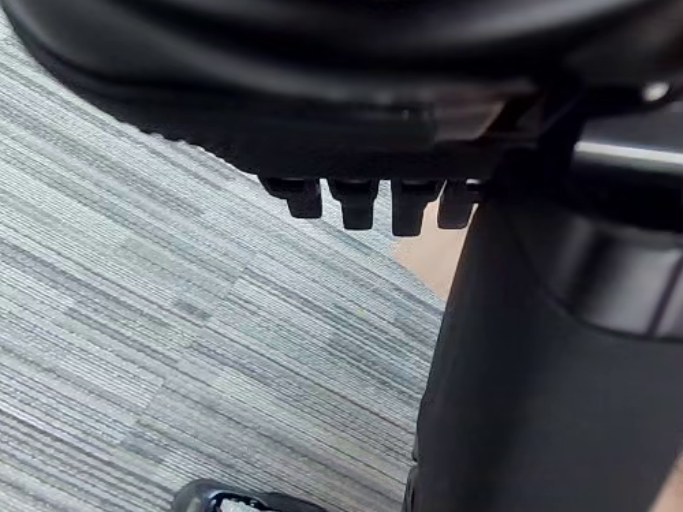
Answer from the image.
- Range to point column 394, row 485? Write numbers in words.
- Five hundred sixteen millimetres.
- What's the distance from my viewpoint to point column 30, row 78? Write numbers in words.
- Six hundred thirty millimetres.
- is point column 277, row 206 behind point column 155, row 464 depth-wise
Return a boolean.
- True
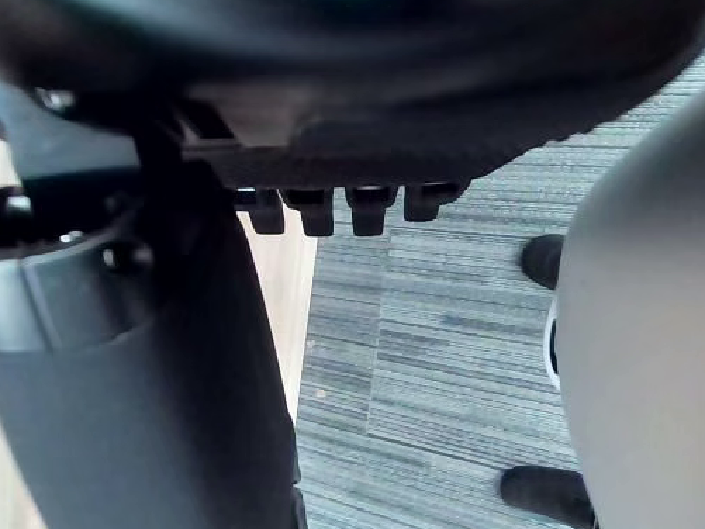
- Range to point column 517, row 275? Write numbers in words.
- Five hundred seventy-one millimetres.
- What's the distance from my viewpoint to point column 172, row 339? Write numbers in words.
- Fifty-one millimetres.
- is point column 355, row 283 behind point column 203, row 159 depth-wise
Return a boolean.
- True
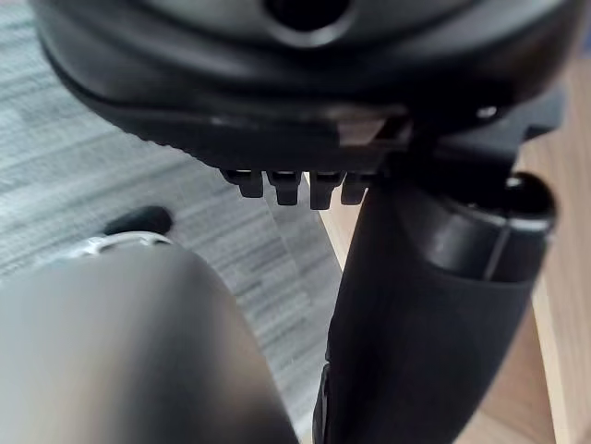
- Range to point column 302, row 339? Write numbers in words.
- Six hundred eighty-four millimetres.
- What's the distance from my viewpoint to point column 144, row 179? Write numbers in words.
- Five hundred sixteen millimetres.
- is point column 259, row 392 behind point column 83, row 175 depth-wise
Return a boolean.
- False
